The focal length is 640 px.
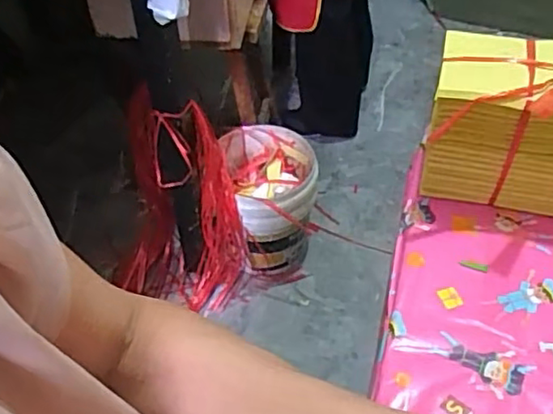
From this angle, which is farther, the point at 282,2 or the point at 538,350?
the point at 282,2

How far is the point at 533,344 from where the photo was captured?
542 mm

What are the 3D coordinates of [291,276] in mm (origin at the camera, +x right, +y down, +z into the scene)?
(36, 162, 1494)

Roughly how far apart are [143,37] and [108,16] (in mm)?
94

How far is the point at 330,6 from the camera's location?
5.141 feet

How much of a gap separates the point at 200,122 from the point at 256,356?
3.082ft

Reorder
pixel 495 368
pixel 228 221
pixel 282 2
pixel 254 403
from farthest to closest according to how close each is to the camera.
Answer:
pixel 282 2 → pixel 228 221 → pixel 495 368 → pixel 254 403

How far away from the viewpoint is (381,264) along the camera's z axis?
4.969 ft

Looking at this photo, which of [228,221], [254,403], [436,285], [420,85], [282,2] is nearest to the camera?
[254,403]

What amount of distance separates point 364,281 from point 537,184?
902 mm

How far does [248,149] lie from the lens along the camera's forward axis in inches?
58.21

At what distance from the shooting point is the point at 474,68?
0.608m

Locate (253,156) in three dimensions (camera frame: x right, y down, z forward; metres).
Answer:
(-0.053, -0.118, 1.486)

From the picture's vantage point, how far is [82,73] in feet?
4.797

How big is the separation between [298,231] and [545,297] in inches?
33.97

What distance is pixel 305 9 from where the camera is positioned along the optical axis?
1493 mm

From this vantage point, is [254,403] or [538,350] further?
[538,350]

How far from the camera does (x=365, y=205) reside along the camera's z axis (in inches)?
65.02

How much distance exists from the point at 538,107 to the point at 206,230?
94.0 centimetres

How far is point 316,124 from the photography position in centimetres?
179.5

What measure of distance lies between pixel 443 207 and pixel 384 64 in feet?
4.804

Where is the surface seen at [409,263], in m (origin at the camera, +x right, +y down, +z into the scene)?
(0.126, 0.053, 0.607)

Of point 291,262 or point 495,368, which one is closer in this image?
point 495,368
